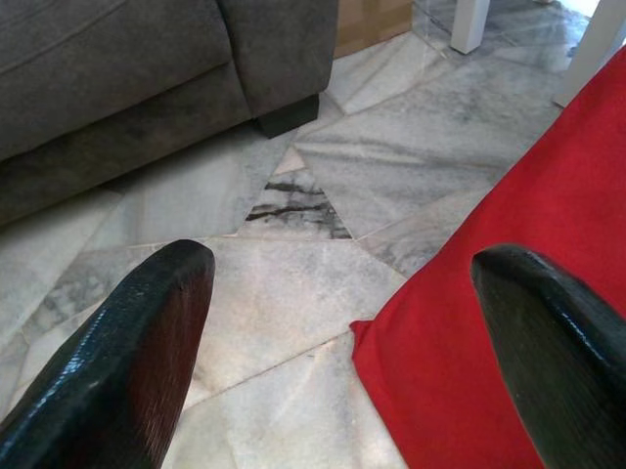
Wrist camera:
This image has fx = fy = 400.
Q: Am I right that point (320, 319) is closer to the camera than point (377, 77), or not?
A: yep
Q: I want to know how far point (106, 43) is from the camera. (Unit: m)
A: It's about 0.532 meters away.
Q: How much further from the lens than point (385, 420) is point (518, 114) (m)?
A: Looks like 0.266 meters.
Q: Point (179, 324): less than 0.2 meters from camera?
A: yep
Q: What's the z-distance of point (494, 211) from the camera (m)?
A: 0.386 meters.
